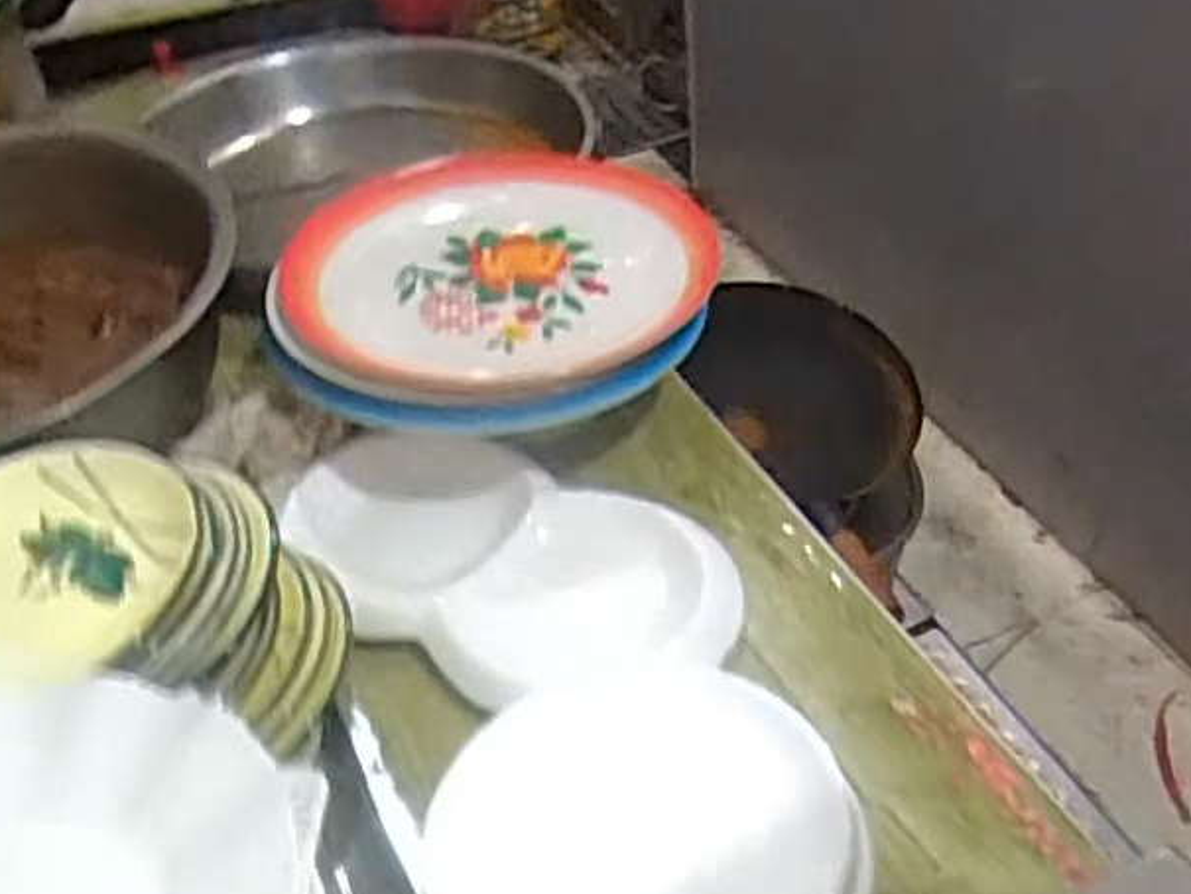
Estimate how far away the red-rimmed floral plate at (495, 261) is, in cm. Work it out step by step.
Edges: (272, 275), (722, 275)
Real size ~ 29.1 cm
Size in the image = 722 - 272 = 450 px
Focal length ~ 1210 px
Depth = focal length * real size / size in the image = 1210 * 29.1 / 450 = 78.2 cm
